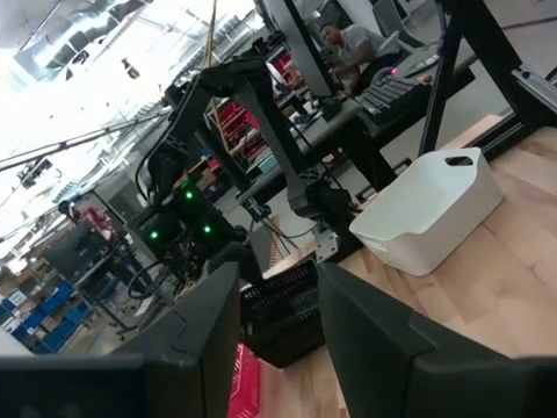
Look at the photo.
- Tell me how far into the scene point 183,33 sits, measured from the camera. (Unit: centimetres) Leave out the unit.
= 464.5
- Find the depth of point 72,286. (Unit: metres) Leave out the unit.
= 4.377
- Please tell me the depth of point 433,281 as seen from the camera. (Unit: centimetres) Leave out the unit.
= 53.5
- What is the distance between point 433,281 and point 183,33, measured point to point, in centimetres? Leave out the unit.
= 492.0
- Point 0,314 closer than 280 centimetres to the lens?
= No
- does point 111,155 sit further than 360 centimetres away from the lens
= Yes
